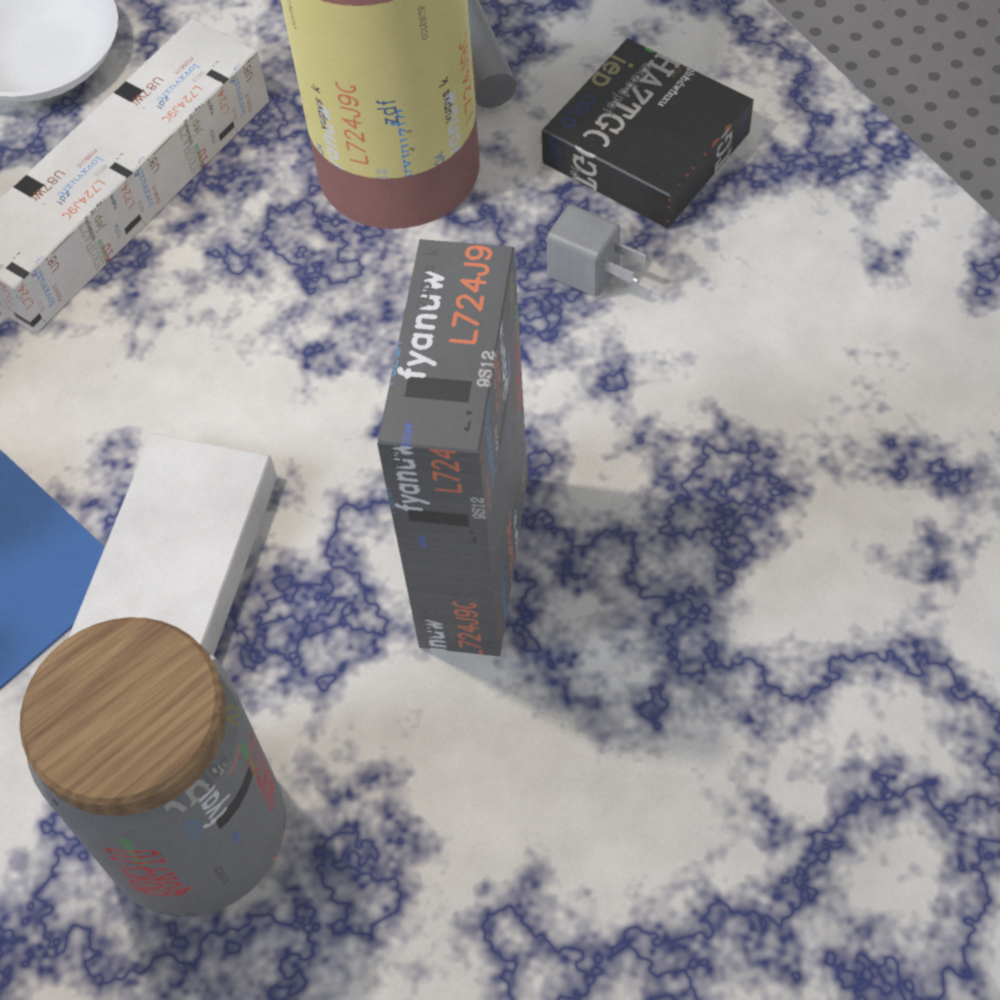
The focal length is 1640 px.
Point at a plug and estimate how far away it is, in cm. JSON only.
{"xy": [588, 251], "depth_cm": 81.0}
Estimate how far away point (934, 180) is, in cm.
86.7
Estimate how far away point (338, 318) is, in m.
0.84
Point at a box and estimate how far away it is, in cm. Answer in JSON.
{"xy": [457, 444], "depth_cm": 59.0}
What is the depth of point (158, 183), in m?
0.87
